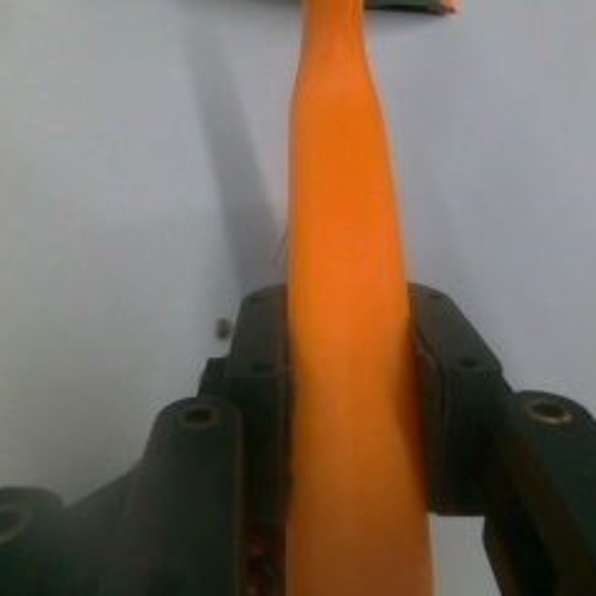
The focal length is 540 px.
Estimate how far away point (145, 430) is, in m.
0.149
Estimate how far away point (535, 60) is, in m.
0.249
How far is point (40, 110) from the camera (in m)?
0.204
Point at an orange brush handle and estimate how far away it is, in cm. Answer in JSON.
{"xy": [358, 545], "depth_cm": 6.9}
